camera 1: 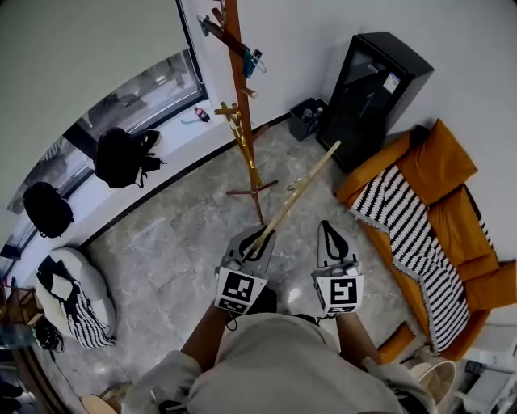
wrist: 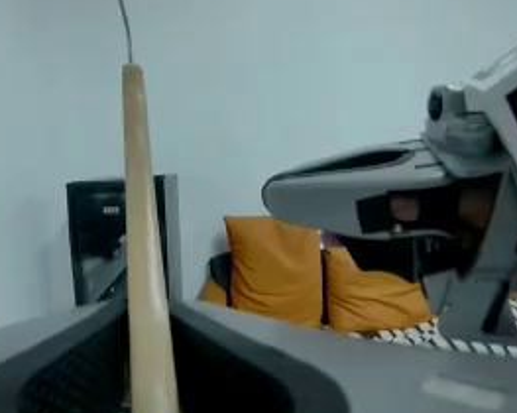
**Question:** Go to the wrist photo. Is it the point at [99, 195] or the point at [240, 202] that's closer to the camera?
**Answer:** the point at [99, 195]

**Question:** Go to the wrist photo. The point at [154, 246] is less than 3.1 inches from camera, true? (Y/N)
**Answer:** N

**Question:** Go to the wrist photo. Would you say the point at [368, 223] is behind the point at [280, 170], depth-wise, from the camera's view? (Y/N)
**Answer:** N

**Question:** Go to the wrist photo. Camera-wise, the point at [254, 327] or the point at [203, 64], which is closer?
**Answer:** the point at [254, 327]

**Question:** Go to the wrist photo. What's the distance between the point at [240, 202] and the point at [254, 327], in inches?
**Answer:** 52.4 inches

